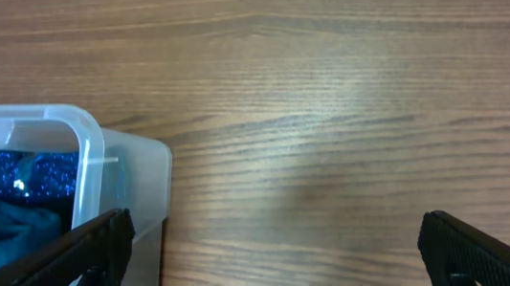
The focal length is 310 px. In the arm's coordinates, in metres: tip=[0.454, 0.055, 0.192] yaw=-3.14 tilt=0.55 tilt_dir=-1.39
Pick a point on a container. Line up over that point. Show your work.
Container: pixel (123, 160)
Spot straight below the gripper: (298, 173)
Offset right in the picture ≈ -0.122 m
Offset up in the picture ≈ 0.014 m
Picture right, in the arm's axes = (cos(yaw), sin(yaw)) = (cos(-3.14), sin(-3.14)) = (-1.000, -0.002)
Picture up, in the arm's axes = (-sin(yaw), cos(yaw)) = (0.002, -1.000)
Move = offset right · picture right + offset up · picture up = -0.122 · (-1.000, -0.002) + 0.014 · (0.002, -1.000) = (0.122, -0.014) m
New position = tip + move = (0.454, 0.055) + (0.122, -0.014) = (0.576, 0.041) m
Length of the move = √(0.122² + (-0.014)²) = 0.123 m
Already lined up (within 0.02 m)? 0.123 ≥ 0.02, so no
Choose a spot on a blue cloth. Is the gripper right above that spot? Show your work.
Blue cloth: pixel (13, 230)
Spot straight below the gripper: (298, 173)
Offset right in the picture ≈ -0.215 m
Offset up in the picture ≈ -0.041 m
Picture right, in the arm's axes = (cos(yaw), sin(yaw)) = (cos(-3.14), sin(-3.14)) = (-1.000, -0.002)
Picture up, in the arm's axes = (-sin(yaw), cos(yaw)) = (0.002, -1.000)
Move = offset right · picture right + offset up · picture up = -0.215 · (-1.000, -0.002) + (-0.041) · (0.002, -1.000) = (0.215, 0.041) m
New position = tip + move = (0.454, 0.055) + (0.215, 0.041) = (0.669, 0.096) m
Length of the move = √(0.215² + 0.041²) = 0.219 m
Lined up (within 0.02 m)? 0.219 ≥ 0.02, so no
